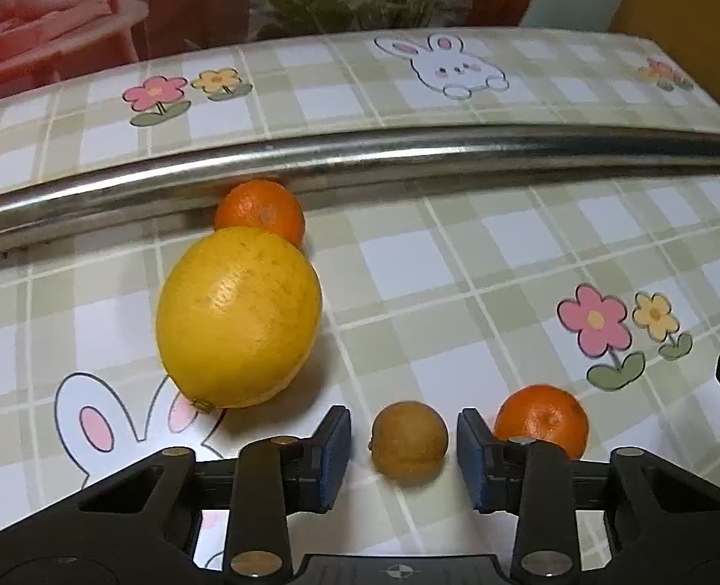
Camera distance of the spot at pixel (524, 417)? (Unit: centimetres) The z-distance from the camera to the spot at pixel (524, 417) is 16.4 cm.
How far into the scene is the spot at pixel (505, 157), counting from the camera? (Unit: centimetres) From the lens, the spot at pixel (505, 157) is about 24.3 cm away.
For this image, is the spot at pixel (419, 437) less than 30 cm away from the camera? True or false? true
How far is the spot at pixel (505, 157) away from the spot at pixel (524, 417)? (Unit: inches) Going straight from the spot at pixel (505, 157) to the spot at pixel (524, 417) covers 5.6 in.
